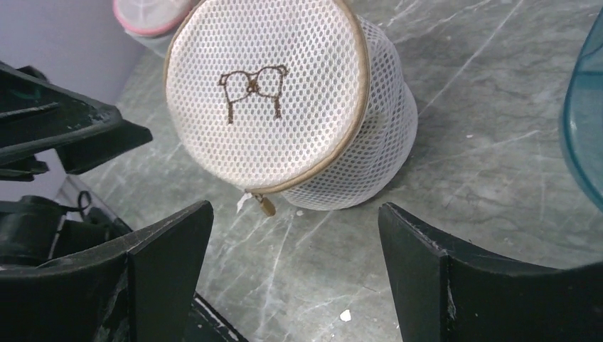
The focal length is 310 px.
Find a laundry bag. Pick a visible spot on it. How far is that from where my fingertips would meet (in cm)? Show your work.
Where the fingertips would meet: pixel (295, 208), depth ≈ 14.9 cm
Laundry bag: pixel (291, 106), depth ≈ 21.3 cm
Ahead = object depth - fingertip depth = 21.3 - 14.9 = 6.4 cm
Right of the fingertips ≈ -0.5 cm
Down from the fingertips ≈ -6.2 cm
Total distance = √(ahead² + right² + down²) = √(6.4² + (-0.5)² + (-6.2)²) = 8.9 cm
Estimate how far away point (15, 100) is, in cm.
19.1
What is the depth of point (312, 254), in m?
0.29
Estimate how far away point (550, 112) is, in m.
0.23
